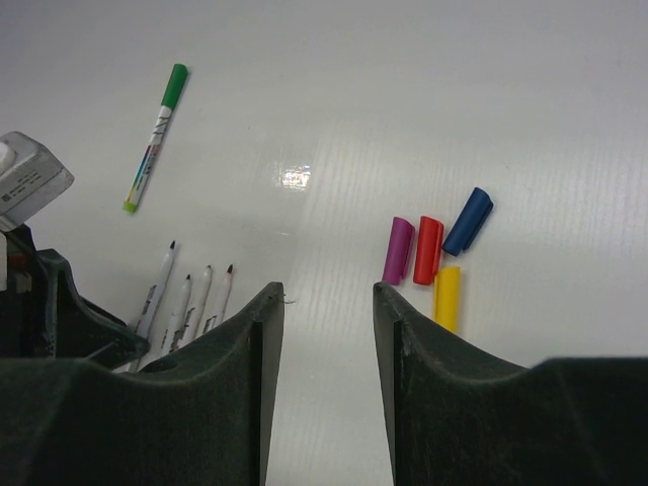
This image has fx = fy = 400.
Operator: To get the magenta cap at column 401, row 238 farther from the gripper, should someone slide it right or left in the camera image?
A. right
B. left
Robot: A.
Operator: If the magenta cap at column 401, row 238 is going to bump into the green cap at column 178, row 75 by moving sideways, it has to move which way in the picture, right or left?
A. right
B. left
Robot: B.
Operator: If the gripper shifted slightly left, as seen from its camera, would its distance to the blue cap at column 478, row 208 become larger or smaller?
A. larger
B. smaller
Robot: A.
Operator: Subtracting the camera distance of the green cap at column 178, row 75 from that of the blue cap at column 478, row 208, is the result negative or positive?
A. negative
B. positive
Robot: A.
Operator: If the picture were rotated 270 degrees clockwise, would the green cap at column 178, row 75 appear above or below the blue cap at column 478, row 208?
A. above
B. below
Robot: B.
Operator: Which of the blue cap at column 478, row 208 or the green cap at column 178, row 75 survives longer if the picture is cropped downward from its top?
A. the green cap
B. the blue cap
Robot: B.
